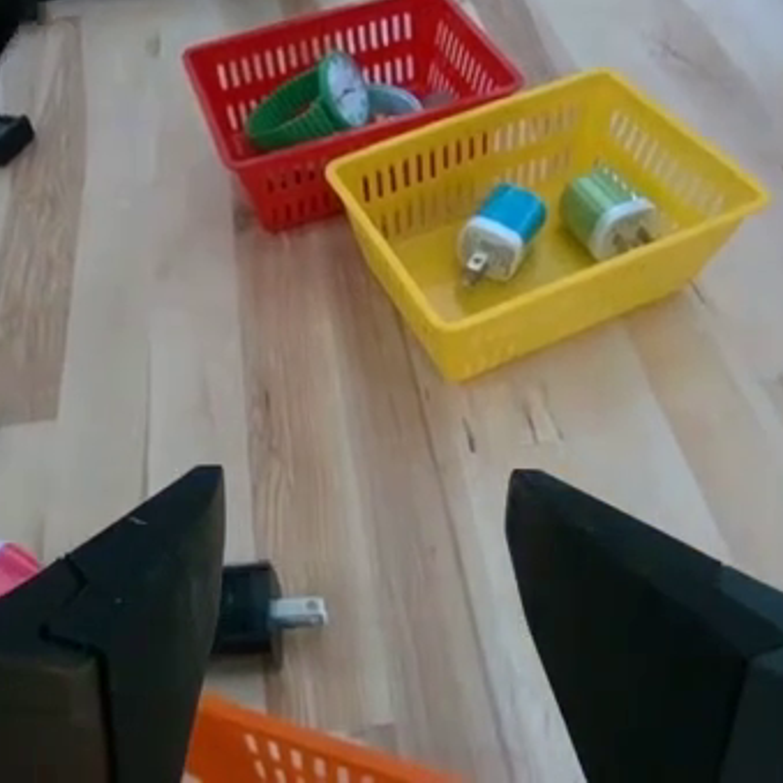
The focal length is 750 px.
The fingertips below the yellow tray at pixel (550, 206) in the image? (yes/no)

yes

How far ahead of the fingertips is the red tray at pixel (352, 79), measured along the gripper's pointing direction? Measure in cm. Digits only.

34.2

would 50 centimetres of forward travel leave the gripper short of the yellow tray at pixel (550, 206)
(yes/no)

no

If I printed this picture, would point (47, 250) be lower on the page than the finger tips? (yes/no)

no

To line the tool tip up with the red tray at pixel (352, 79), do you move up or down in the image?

up

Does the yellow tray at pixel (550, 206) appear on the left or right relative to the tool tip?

right

